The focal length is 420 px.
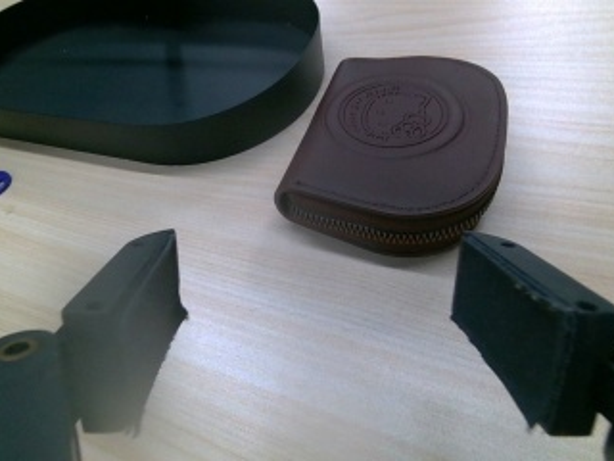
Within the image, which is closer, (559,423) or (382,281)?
(559,423)

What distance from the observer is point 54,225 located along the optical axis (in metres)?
0.215

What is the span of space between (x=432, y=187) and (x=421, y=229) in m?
0.017

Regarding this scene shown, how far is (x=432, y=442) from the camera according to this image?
135 mm

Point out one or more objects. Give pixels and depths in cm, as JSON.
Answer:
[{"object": "brown pouch", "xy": [400, 152], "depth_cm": 17.5}]

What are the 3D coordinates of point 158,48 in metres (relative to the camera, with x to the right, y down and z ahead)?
(-0.112, -0.137, 0.308)

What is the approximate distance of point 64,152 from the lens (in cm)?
25.3

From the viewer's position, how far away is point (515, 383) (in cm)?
8.1

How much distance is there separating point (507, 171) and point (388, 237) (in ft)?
0.243

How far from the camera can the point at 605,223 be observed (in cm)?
17.5

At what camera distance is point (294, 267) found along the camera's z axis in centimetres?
18.1

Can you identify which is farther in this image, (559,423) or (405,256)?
(405,256)

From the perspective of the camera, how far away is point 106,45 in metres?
0.326

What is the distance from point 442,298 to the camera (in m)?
0.164

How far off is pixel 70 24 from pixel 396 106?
325mm

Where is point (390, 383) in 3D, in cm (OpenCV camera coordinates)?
(2.9, 5.3, 14.7)

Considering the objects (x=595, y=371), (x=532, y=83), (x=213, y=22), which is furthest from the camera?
(x=213, y=22)

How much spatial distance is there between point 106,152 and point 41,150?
5.6cm
